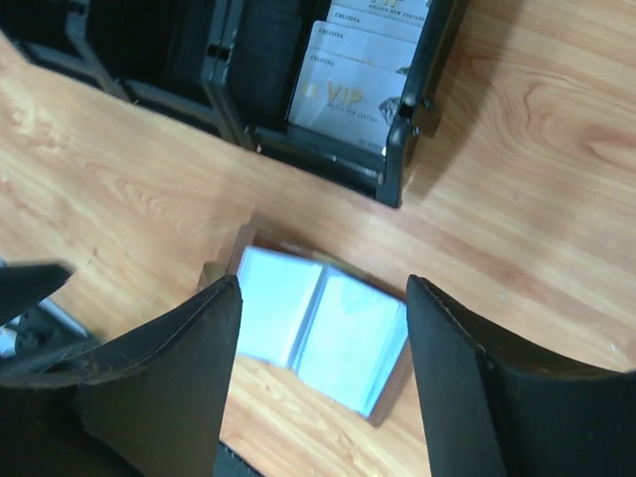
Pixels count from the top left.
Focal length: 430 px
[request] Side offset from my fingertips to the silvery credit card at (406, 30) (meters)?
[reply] right by 0.059 m
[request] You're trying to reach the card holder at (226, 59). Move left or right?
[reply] left
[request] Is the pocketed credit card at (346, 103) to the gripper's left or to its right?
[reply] right
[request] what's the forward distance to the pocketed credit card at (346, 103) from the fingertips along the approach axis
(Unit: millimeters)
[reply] 176 mm
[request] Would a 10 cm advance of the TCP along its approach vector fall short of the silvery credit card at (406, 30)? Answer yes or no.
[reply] yes
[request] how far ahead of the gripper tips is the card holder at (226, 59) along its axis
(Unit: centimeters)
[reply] 15.2 cm
